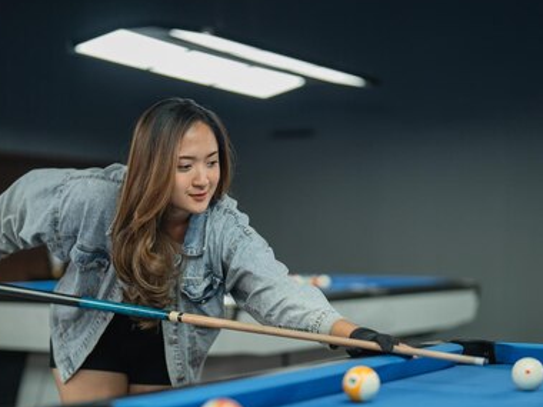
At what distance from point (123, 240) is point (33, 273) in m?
5.39

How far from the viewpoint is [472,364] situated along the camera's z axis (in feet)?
6.46

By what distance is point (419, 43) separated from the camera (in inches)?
296

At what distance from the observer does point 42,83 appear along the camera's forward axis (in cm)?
713

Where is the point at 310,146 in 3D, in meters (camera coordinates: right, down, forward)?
(0.38, -0.55, 8.15)

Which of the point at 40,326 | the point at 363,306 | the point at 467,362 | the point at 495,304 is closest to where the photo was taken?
the point at 467,362

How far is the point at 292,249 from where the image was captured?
823 centimetres

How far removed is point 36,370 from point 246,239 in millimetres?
2366

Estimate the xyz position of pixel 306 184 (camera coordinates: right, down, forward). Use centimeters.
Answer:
(34, -18, 815)

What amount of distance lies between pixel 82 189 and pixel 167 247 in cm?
26

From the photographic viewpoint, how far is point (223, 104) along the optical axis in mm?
8463

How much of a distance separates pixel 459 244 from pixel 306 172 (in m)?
1.66

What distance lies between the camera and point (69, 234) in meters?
2.12

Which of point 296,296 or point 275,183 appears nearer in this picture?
point 296,296

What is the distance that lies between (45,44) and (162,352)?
18.0 ft

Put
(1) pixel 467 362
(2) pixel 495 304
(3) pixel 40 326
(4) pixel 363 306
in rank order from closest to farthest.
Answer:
(1) pixel 467 362
(3) pixel 40 326
(4) pixel 363 306
(2) pixel 495 304

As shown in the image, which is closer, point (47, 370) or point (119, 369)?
point (119, 369)

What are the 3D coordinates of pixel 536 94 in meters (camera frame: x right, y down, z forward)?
(2.21, -0.90, 7.06)

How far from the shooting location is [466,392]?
1637 mm

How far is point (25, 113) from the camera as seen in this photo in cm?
702

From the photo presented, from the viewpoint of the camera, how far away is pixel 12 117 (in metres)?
6.91

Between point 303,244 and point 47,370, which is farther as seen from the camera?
point 303,244

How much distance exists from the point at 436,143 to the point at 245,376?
6.26 m
